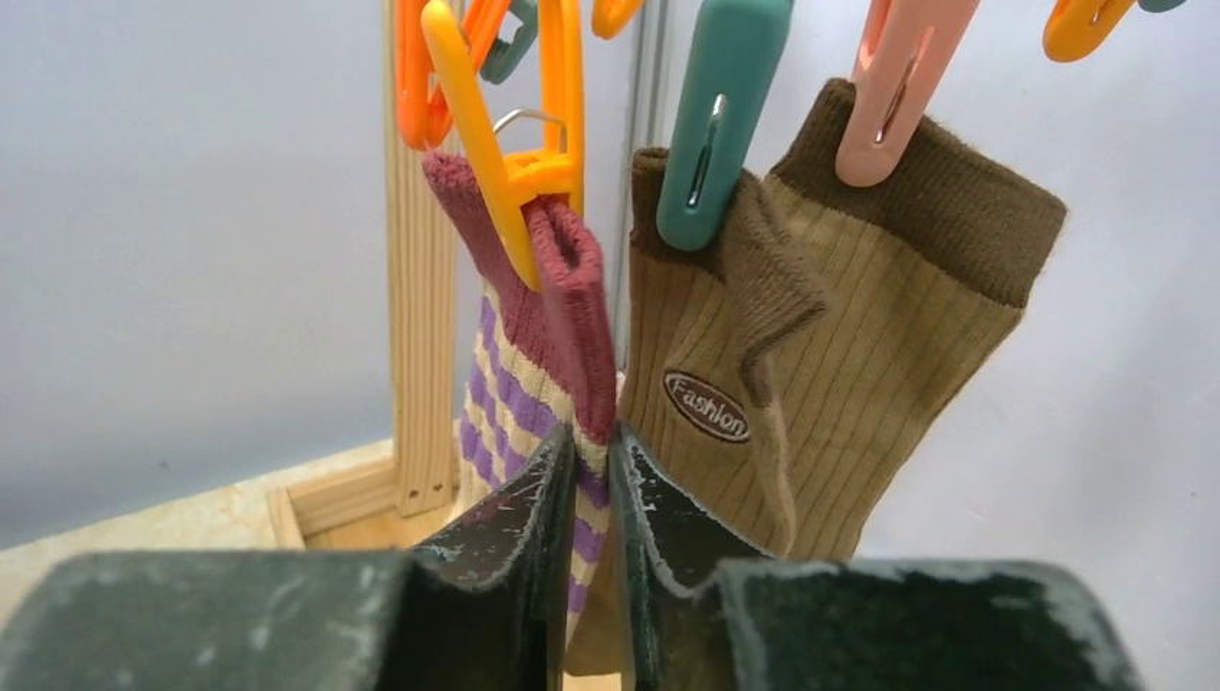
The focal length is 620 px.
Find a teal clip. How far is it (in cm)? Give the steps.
Position in the image: (705, 173)
Edges: (678, 112), (754, 129)
Size in the image = sqrt((754 - 678)^2 + (129 - 112)^2) = 78 px
Physical size ≈ 1.4 cm
Depth = focal length * physical size / size in the image = 620 * 1.4 / 78 = 11.1 cm
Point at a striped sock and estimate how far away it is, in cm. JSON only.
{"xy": [540, 385], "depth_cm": 14.2}
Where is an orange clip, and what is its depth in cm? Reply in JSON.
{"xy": [425, 121], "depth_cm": 16.7}
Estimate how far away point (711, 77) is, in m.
0.105
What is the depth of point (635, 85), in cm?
67.4
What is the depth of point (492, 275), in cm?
15.0
